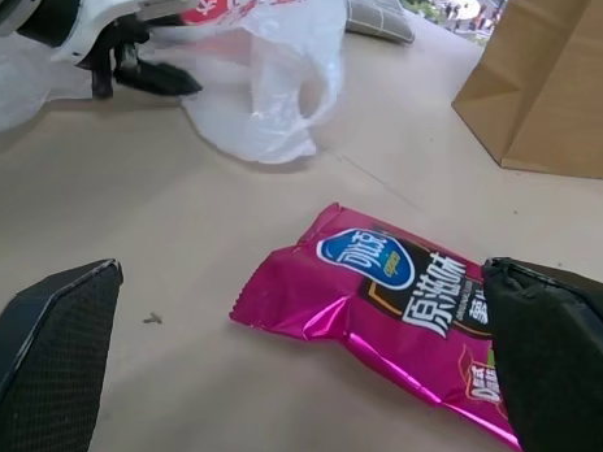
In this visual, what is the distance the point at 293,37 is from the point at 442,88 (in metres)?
0.248

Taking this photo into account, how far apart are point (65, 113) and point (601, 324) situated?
0.324 metres

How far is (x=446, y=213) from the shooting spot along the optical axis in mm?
354

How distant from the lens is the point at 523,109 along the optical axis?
41.7cm

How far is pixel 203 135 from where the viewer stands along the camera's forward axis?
346 millimetres

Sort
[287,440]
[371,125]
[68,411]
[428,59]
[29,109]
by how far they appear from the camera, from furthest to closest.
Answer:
[428,59] > [371,125] > [29,109] > [287,440] > [68,411]

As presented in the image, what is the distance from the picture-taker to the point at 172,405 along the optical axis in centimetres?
19.0

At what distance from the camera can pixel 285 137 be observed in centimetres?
33.7

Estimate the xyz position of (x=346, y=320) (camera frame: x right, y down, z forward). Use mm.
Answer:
(19, 40, 219)

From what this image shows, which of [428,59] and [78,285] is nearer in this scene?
[78,285]

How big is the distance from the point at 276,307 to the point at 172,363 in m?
0.050

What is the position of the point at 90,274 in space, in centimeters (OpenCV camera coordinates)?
(-3.6, 0.8, 8.4)

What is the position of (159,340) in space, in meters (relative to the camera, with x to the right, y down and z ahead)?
(-0.060, 0.048, 0.211)

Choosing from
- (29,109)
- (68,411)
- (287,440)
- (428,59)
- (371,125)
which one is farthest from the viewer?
(428,59)

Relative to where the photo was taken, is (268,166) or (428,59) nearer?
(268,166)

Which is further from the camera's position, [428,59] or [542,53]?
[428,59]

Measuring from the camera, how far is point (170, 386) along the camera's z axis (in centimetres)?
19.6

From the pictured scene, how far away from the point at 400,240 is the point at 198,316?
0.110 meters

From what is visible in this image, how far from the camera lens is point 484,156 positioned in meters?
0.439

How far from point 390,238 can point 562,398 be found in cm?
19.4

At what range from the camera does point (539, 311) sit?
82 mm

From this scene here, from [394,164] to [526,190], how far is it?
108 mm

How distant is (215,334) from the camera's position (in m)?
0.220
